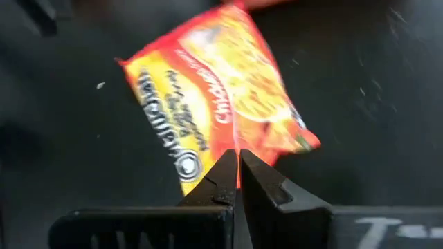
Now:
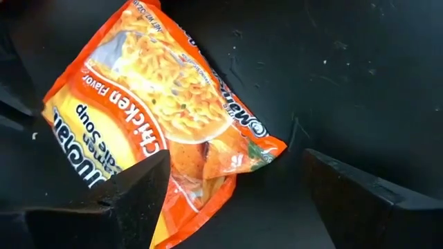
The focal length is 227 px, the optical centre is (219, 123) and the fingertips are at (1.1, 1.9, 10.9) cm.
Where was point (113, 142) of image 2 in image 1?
[194, 105]
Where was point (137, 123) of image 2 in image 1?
[216, 95]
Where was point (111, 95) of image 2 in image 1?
[199, 70]
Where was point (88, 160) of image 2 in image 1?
[164, 114]
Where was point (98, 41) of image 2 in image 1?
[193, 25]
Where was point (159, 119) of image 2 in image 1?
[234, 97]
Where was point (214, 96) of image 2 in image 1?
[279, 91]
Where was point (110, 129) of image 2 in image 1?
[193, 95]
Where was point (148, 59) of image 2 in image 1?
[236, 51]
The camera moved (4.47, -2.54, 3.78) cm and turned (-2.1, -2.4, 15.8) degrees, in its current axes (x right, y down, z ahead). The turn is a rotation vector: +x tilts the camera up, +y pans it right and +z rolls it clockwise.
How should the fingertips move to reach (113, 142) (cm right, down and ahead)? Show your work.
In image 1: (194, 105)
Lens distortion: small
Corrected for the turn = (194, 105) rotated by (2.1, 2.4, -15.8) degrees = (198, 103)
Shift in x = 198 − 113 = 85 px
Pixels from centre = 198 − 219 = -21 px
Depth = (focal length × move right − pixels from centre × move ahead) ÷ shift = (227 × 4.47 − (-21) × 3.78) ÷ 85 = (1014.69 − (-79.38)) ÷ 85 = 1094.07 ÷ 85 = 12.9 cm
Right of the camera = (x − centre x) × depth ÷ focal length = (113 − 219) × 12.9 ÷ 227 = -6.0 cm
Down from the camera = (y − centre y) × depth ÷ focal length = (142 − 123) × 12.9 ÷ 227 = 1.1 cm
Offset = (right, down, depth) − fingertips = (-6.0, 1.1, 12.9) − (1.1, 1.9, 10.9) = (-7.1, -0.8, 2.0) cm
Between the fingers? no
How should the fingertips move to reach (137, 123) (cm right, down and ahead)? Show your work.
In image 1: (216, 95)
Lens distortion: small
Corrected for the turn = (216, 95) rotated by (2.1, 2.4, -15.8) degrees = (217, 87)
Shift in x = 217 − 137 = 80 px
Pixels from centre = 217 − 219 = -2 px
Depth = (focal length × move right − pixels from centre × move ahead) ÷ shift = (227 × 4.47 − (-2) × 3.78) ÷ 80 = (1014.69 − (-7.56)) ÷ 80 = 1022.25 ÷ 80 = 12.8 cm
Right of the camera = (x − centre x) × depth ÷ focal length = (137 − 219) × 12.8 ÷ 227 = -4.6 cm
Down from the camera = (y − centre y) × depth ÷ focal length = (123 − 123) × 12.8 ÷ 227 = 0.0 cm
Offset = (right, down, depth) − fingertips = (-4.6, 0.0, 12.8) − (1.1, 1.9, 10.9) = (-5.7, -1.9, 1.9) cm
Between the fingers? no
